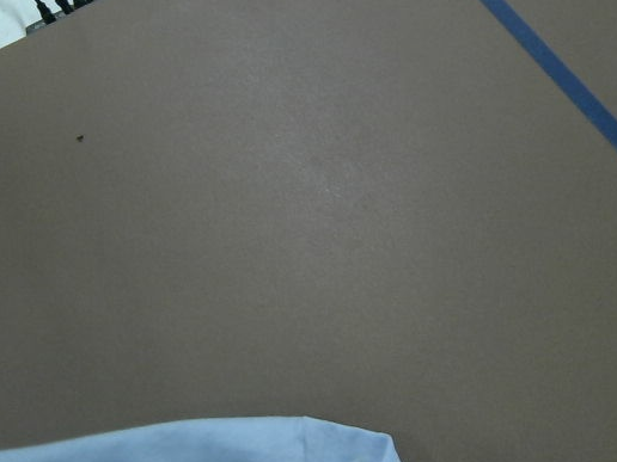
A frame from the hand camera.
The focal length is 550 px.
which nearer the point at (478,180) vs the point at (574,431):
the point at (574,431)
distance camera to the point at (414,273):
0.233m
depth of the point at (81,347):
0.234m
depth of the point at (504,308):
0.224m
